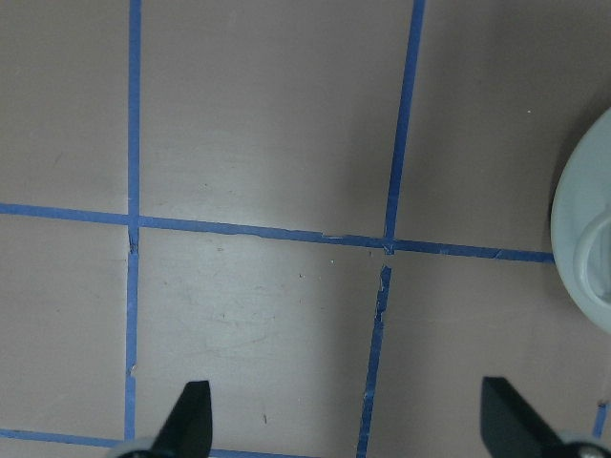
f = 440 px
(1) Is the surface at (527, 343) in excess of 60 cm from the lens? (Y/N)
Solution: N
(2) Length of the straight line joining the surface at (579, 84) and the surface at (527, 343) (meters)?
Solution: 0.243 m
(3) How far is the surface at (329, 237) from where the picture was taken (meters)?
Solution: 0.412 m
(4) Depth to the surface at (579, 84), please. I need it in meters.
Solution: 0.385 m
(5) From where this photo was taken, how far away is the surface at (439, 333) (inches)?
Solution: 17.0 in
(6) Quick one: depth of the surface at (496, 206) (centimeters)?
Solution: 40.6 cm
